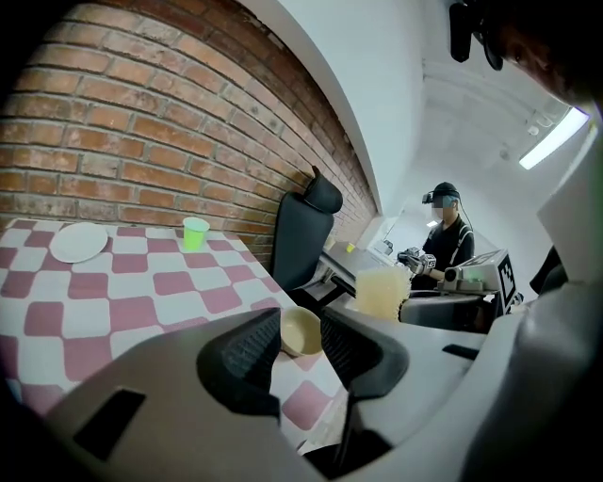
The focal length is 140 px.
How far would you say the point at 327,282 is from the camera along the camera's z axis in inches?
89.50

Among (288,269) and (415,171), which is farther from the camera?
(415,171)

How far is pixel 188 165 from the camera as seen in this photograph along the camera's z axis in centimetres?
32.2

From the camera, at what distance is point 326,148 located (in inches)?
27.02

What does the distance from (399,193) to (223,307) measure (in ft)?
10.271

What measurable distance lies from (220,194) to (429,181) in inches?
128.17

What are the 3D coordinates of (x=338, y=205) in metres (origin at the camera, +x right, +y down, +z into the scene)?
(0.223, -0.208, 0.823)

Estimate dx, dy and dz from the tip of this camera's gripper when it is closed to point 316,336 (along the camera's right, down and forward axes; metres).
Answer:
(0.026, 0.170, 0.183)

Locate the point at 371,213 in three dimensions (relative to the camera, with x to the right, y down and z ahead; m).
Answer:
(1.180, -0.458, 2.232)

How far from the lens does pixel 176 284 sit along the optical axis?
9.61 inches

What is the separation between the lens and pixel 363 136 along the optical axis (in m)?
0.608

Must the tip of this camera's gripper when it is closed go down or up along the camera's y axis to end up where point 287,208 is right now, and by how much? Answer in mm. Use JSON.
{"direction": "up", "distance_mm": 177}

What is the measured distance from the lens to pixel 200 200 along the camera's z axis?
0.406 m

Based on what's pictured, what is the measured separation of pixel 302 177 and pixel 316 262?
527mm

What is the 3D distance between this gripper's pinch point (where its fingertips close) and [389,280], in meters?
0.077

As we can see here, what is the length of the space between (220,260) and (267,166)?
1.275ft

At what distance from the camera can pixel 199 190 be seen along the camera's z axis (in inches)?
15.19

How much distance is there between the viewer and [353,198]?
1327 mm

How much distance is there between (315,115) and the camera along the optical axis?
1.681 ft

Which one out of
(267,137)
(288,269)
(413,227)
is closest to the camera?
(267,137)

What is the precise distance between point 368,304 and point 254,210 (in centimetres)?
57.7

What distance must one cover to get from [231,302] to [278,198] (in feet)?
1.659

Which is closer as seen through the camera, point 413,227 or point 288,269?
point 288,269

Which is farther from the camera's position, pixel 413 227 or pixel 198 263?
pixel 413 227

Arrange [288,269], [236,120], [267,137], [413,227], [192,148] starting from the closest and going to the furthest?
[192,148], [236,120], [267,137], [288,269], [413,227]

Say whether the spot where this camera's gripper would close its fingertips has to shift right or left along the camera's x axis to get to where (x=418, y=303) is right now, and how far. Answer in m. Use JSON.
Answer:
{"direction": "right", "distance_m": 0.096}

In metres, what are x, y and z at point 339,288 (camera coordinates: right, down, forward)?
(0.262, 0.330, 0.930)
